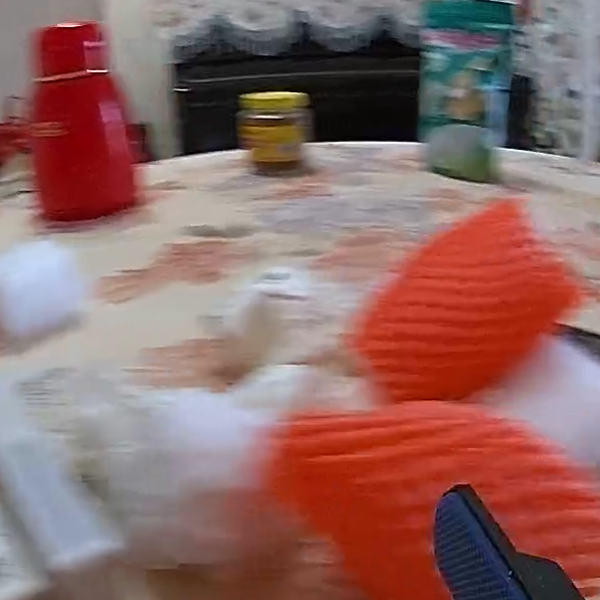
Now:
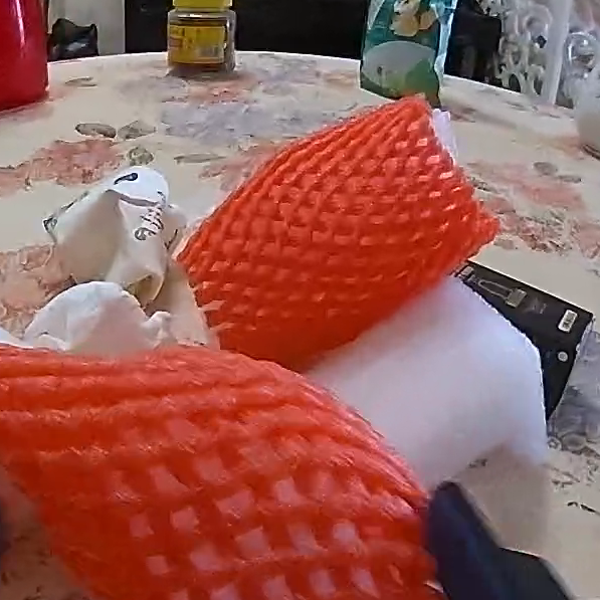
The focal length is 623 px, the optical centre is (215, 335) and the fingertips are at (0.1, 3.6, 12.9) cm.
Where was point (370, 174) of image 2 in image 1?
[490, 266]
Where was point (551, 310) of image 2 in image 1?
out of view
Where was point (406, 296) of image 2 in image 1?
[525, 356]
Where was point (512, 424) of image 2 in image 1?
out of view
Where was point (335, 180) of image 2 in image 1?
[467, 270]
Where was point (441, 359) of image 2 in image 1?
[555, 400]
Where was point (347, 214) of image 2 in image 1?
[478, 298]
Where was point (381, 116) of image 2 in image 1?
[490, 213]
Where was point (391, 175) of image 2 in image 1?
[506, 266]
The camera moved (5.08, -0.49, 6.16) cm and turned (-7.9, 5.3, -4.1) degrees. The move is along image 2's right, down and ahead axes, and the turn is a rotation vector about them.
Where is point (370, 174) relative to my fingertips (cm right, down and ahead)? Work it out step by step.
Match in image 1: (490, 266)
Lens distortion: too large to triangulate
Depth by eye: about 20.8 cm
Right of the camera: about 5.4 cm
Down from the camera: about -5.6 cm
Offset = (right, down, depth) - fingertips = (5.4, -5.6, 20.8) - (0.1, 3.6, 12.9) = (5.3, -9.2, 7.9) cm
Between the fingers? no
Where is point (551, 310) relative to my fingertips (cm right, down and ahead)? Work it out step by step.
Match in image 1: out of view, so can't triangulate
Depth by eye: about 23.9 cm
Right of the camera: about 14.4 cm
Down from the camera: about -1.1 cm
Offset = (right, down, depth) - fingertips = (14.4, -1.1, 23.9) - (0.1, 3.6, 12.9) = (14.3, -4.7, 11.0) cm
Between the fingers? no
